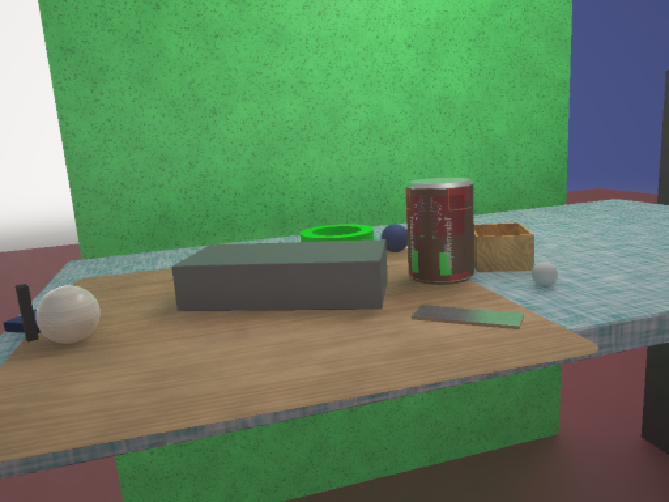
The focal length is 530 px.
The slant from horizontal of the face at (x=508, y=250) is 90 deg.
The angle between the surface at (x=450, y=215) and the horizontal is 90 deg.
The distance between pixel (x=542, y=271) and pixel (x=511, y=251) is 7.5 centimeters.
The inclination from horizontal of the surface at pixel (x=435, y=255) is 90 deg.
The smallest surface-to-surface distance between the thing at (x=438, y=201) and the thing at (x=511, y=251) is 0.9 centimeters.
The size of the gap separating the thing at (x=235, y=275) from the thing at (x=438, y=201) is 2.5 centimeters.
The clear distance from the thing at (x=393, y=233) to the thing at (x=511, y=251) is 8.3 centimeters.
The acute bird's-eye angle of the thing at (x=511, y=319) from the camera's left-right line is 25 deg.
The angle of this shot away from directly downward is 78 deg.
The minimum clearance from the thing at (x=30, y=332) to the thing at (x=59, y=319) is 1.3 centimeters.
